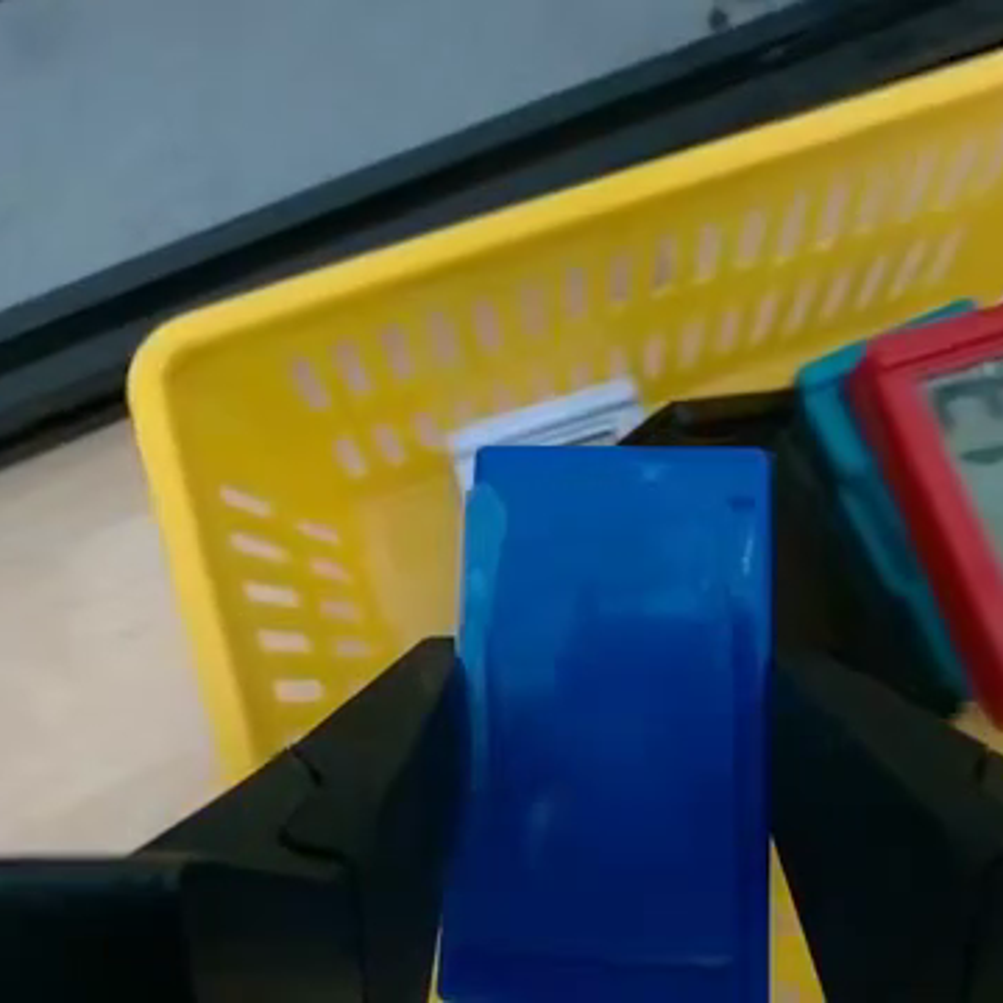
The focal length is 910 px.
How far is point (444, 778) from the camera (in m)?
0.088
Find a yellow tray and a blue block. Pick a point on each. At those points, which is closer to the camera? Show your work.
Yellow tray: at (319, 419), depth: about 13.9 cm
Blue block: at (619, 709), depth: about 9.0 cm
Depths: 9.0 < 13.9
Answer: blue block
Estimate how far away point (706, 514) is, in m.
0.095
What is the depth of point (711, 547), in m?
0.094
